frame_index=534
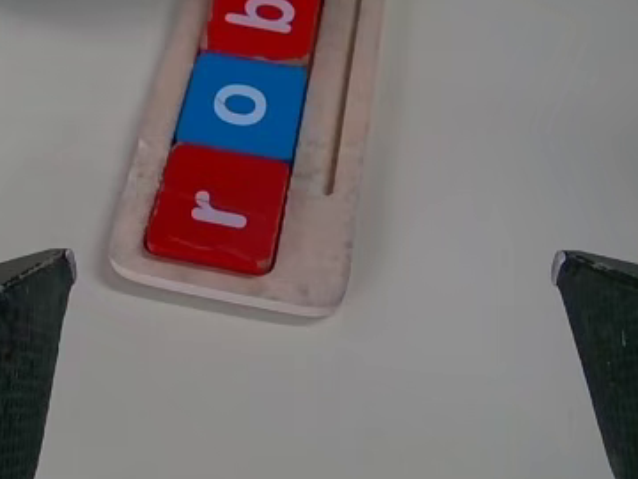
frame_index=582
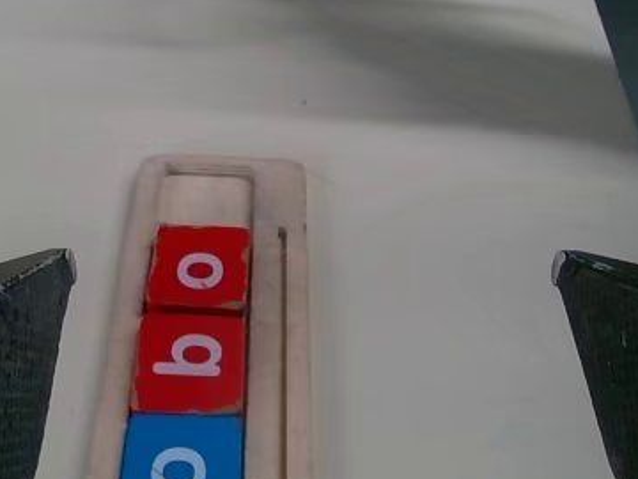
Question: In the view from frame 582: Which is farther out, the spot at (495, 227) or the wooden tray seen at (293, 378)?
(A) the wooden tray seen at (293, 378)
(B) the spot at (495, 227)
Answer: (B)

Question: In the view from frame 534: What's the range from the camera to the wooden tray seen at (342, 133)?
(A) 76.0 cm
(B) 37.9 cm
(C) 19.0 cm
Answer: (C)

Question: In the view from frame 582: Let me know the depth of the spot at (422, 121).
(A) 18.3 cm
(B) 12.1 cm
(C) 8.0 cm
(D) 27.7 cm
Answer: (D)

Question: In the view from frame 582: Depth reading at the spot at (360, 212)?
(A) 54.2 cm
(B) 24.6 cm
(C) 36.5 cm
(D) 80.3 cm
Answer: (B)

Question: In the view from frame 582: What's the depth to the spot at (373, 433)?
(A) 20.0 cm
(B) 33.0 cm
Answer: (A)

